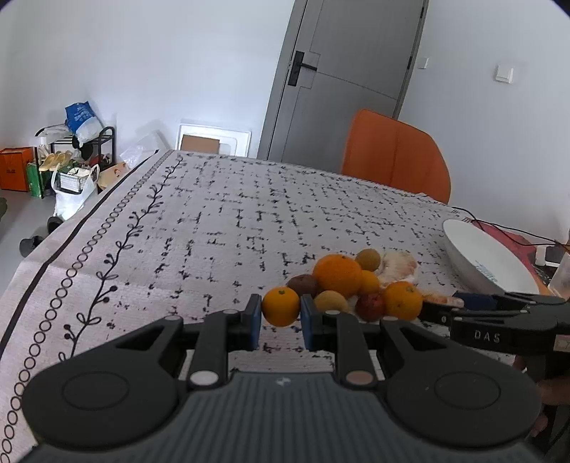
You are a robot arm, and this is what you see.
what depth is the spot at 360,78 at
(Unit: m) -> 1.44 m from the camera.
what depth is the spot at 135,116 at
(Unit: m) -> 1.40 m from the camera.
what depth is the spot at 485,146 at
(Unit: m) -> 0.90 m from the camera.
